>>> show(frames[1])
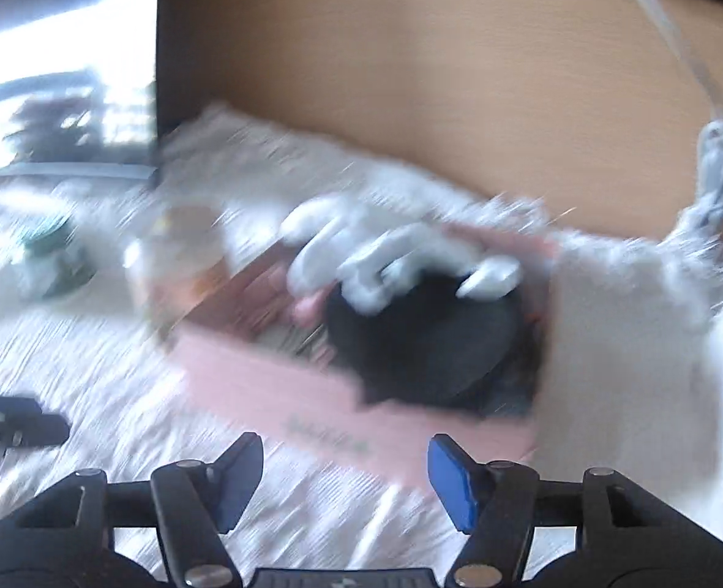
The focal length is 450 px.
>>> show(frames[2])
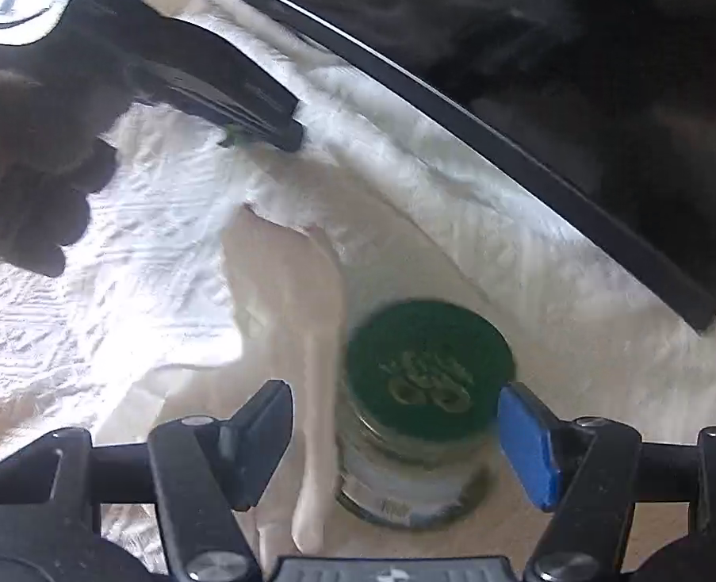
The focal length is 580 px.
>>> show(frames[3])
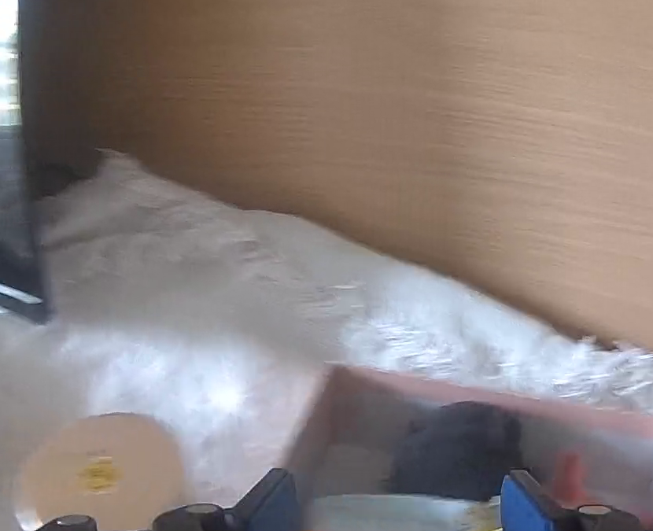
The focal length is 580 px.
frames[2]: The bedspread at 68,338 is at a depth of 29.4 centimetres.
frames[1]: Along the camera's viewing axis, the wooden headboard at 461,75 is 36.2 centimetres out.
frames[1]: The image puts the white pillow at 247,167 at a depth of 44.7 centimetres.
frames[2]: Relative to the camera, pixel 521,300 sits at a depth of 29.2 centimetres.
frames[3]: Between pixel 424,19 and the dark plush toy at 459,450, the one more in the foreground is the dark plush toy at 459,450.
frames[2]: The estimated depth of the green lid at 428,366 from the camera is 21.9 centimetres.
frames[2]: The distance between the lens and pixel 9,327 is 29.8 centimetres.
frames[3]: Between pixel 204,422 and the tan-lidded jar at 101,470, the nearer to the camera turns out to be the tan-lidded jar at 101,470.
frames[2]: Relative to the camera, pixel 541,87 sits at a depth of 25.9 centimetres.
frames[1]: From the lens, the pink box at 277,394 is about 21.2 centimetres away.
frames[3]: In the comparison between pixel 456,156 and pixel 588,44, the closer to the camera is pixel 588,44.
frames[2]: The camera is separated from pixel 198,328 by 28.0 centimetres.
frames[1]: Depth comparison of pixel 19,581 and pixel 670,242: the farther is pixel 670,242.
